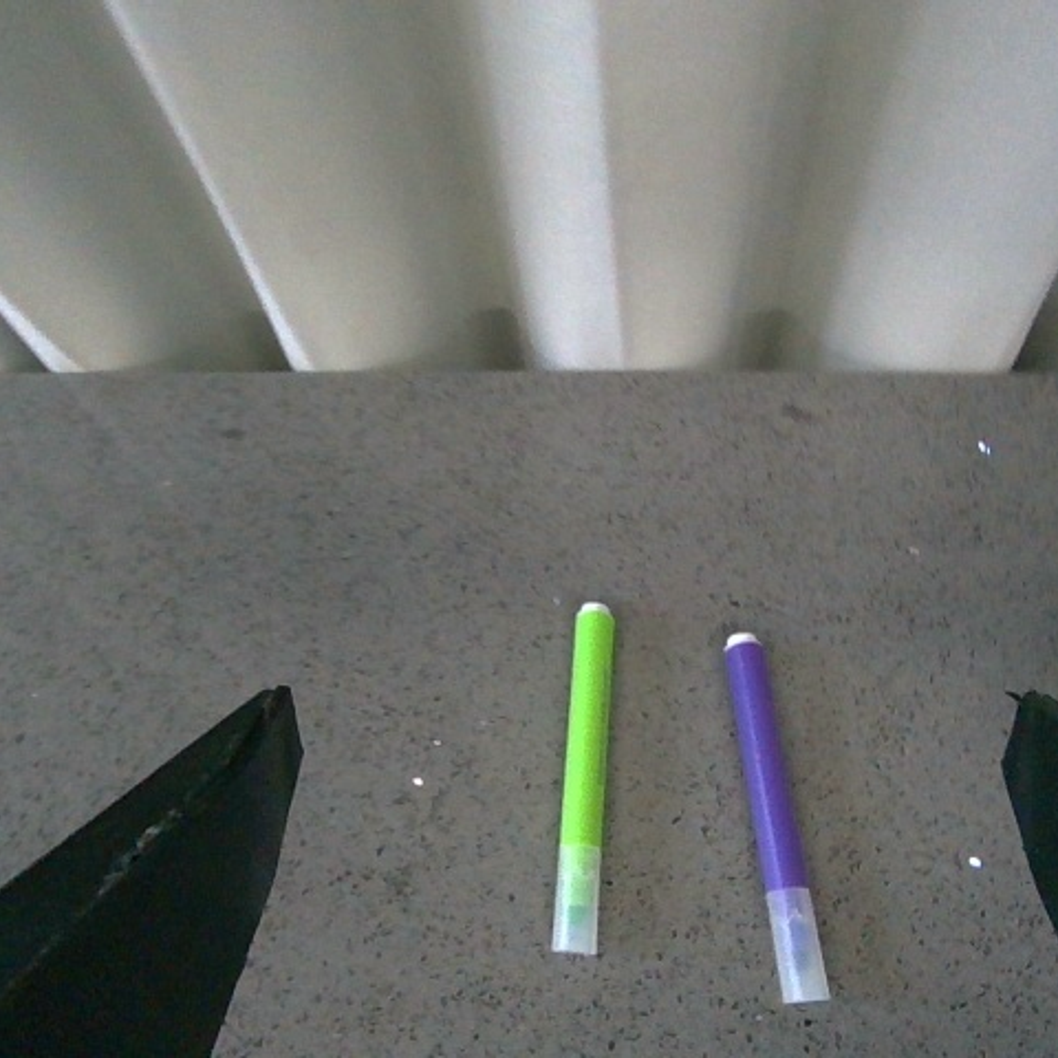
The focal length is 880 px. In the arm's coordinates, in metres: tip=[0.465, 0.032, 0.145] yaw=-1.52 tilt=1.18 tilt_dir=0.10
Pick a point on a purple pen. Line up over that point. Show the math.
Purple pen: pixel (772, 814)
Spot straight below the gripper: (652, 1038)
Error right in the picture ≈ 0.047 m
Error up in the picture ≈ 0.069 m
Picture right, in the arm's axes = (cos(yaw), sin(yaw)) = (cos(-1.52), sin(-1.52)) = (0.051, -0.999)
Picture up, in the arm's axes = (-sin(yaw), cos(yaw)) = (0.999, 0.051)
Move = error right * picture right + error up * picture up = 0.047 * (0.051, -0.999) + 0.069 * (0.999, 0.051) = (0.071, -0.043) m
Target = tip + move = (0.465, 0.032) + (0.071, -0.043) = (0.536, -0.011) m
Length of the move = sqrt(0.071^2 + (-0.043)^2) = 0.083 m
Lined up before the move (within 0.02 m)? 0.083 >= 0.02, so no
